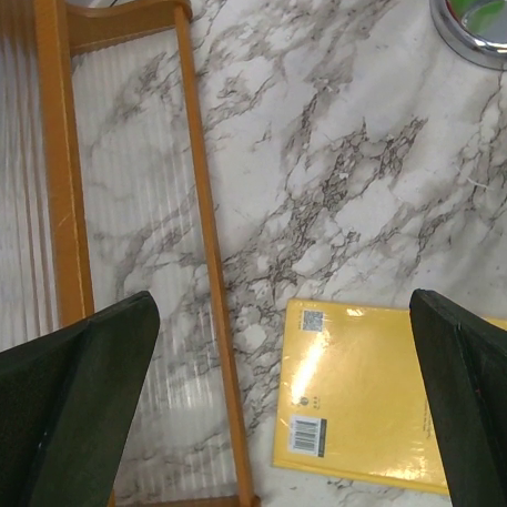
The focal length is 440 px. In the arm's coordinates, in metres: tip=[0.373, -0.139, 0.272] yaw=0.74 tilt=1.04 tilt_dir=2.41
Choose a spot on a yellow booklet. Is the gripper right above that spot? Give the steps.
Yellow booklet: at (353, 418)
Going straight down, the gripper lands at: (341, 309)
Error right in the image ≈ 0.007 m
Error up in the image ≈ -0.093 m
Image right, in the arm's axes = (cos(yaw), sin(yaw)) = (cos(0.74), sin(0.74)) = (0.738, 0.674)
Image up, in the arm's axes = (-sin(yaw), cos(yaw)) = (-0.674, 0.738)
Move = error right * image right + error up * image up = 0.007 * (0.738, 0.674) + (-0.093) * (-0.674, 0.738) = (0.068, -0.064) m
Target = tip + move = (0.373, -0.139) + (0.068, -0.064) = (0.441, -0.203) m
Distance to move = sqrt(0.068^2 + (-0.064)^2) = 0.093 m
Lined up (within 0.02 m)? 0.093 >= 0.02, so no
